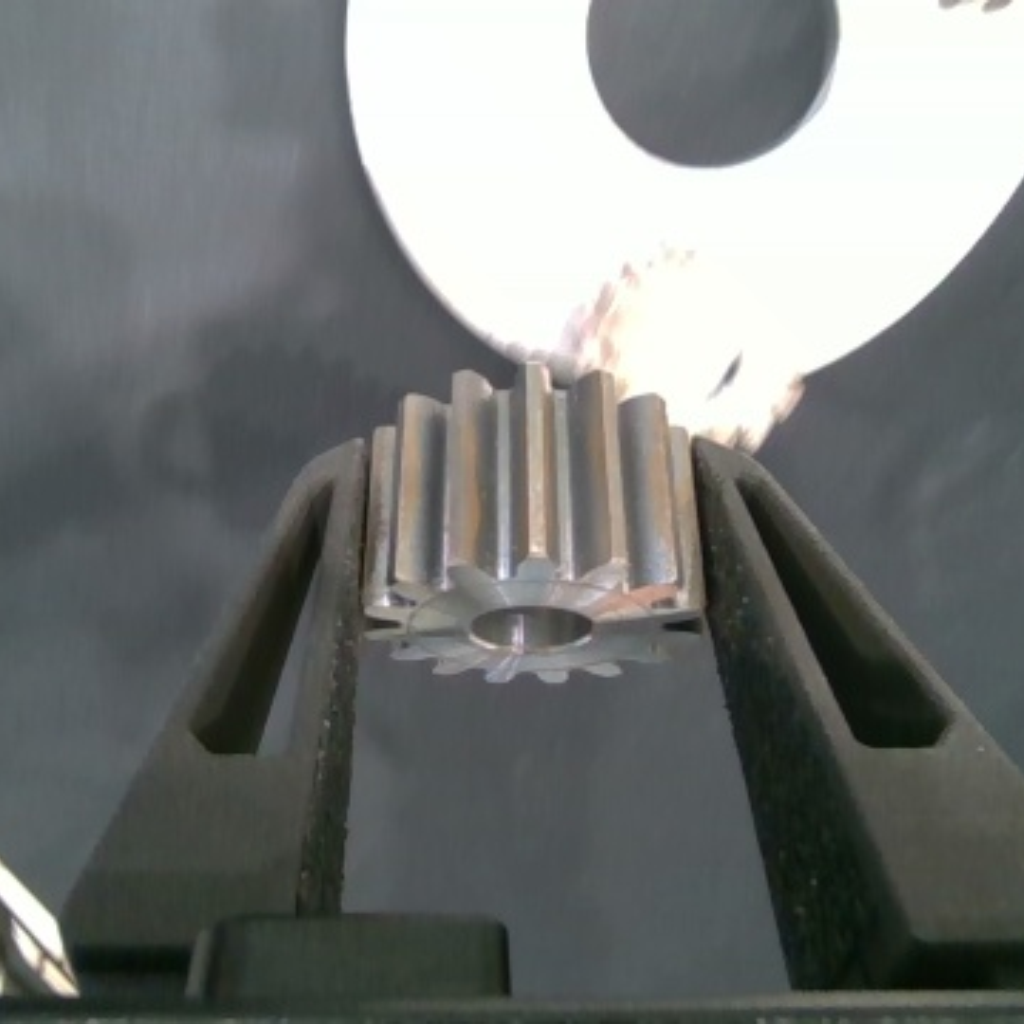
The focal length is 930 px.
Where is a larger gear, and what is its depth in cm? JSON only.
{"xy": [530, 550], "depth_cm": 9.9}
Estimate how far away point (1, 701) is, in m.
0.251
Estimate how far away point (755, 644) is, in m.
0.093
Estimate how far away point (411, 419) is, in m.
0.111
